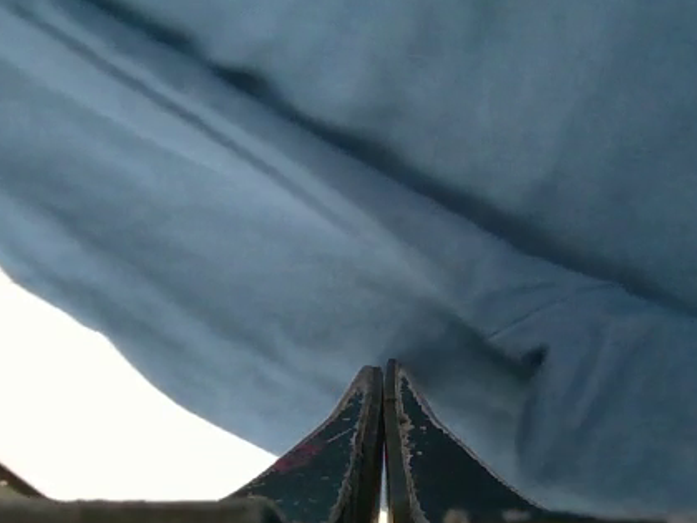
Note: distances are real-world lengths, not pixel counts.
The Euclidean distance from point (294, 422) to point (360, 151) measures 8.7 cm.
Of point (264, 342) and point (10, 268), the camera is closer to point (264, 342).
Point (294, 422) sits 18.8 cm from the camera.
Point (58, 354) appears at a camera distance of 24.5 cm.
